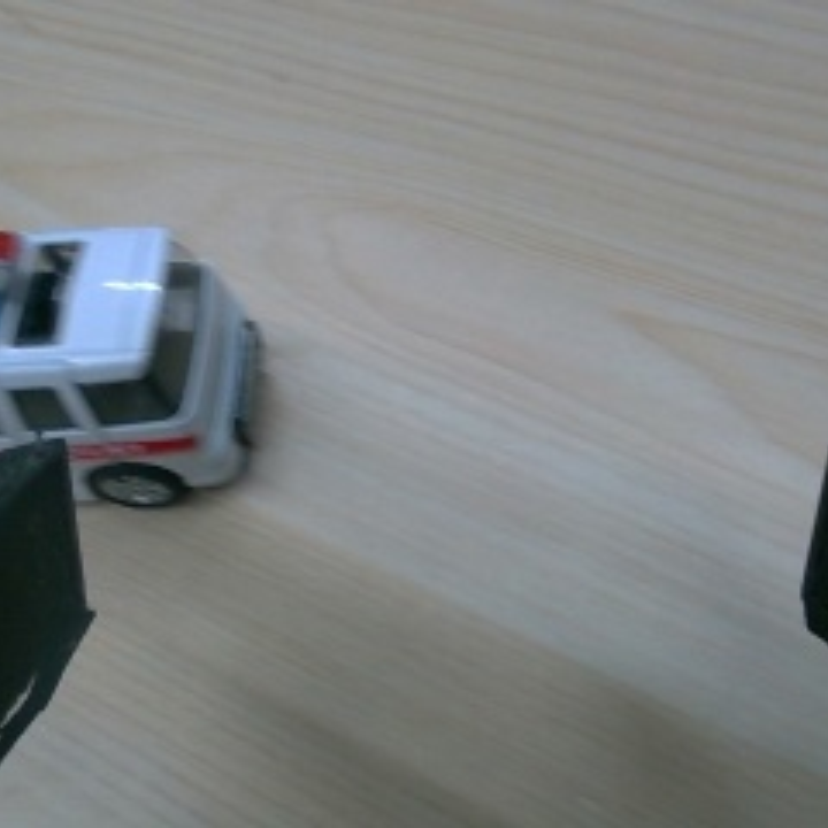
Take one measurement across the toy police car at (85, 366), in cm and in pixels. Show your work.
Real size ≈ 3.9 cm
Edge pixels: (72, 455), (107, 230)
Size in pixels = sqrt((107 - 72)^2 + (455 - 230)^2) = 228 px
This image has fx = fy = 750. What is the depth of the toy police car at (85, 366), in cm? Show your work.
Distance from the camera = focal length * real size / size in pixels = 750 * 3.9 / 228 = 12.8 cm
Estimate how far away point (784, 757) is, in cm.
11.3
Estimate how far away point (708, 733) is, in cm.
11.5
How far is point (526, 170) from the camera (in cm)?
17.8
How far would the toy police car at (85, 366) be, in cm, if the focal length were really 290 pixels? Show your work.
Distance from the camera = focal length * real size / size in pixels = 290 * 3.9 / 228 = 5.0 cm
